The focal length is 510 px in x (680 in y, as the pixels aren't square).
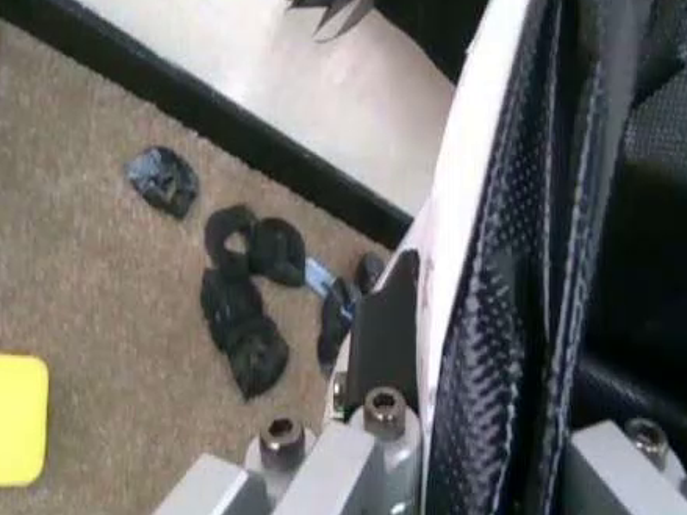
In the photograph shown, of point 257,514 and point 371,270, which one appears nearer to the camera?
point 257,514

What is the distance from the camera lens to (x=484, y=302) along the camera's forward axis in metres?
0.08

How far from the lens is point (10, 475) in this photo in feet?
1.15

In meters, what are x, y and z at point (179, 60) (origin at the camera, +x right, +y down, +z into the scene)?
(-0.142, -0.129, 0.463)

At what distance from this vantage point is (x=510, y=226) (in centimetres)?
8.1

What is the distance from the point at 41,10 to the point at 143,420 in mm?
263

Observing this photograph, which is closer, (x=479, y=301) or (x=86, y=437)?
(x=479, y=301)

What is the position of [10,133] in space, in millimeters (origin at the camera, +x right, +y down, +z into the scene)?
(-274, -76, 446)

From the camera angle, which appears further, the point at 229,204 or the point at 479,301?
the point at 229,204

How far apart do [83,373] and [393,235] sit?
13.39 inches

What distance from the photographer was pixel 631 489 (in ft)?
0.23

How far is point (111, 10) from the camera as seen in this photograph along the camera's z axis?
434 millimetres

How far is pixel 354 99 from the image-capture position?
48.5cm

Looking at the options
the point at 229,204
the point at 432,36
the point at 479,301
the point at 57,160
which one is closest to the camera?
the point at 479,301

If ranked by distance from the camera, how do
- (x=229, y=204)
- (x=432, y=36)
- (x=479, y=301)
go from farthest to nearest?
(x=229, y=204), (x=432, y=36), (x=479, y=301)

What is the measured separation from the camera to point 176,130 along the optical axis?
0.53 m

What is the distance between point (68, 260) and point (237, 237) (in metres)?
0.15

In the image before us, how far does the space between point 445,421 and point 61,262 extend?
43.3 cm

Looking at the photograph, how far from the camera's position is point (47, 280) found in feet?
1.40

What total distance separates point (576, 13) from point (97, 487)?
416 millimetres

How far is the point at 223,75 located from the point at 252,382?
21.3cm

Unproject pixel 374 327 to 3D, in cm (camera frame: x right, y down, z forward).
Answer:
(0.7, 1.1, 10.9)

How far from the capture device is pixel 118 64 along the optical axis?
0.47 meters
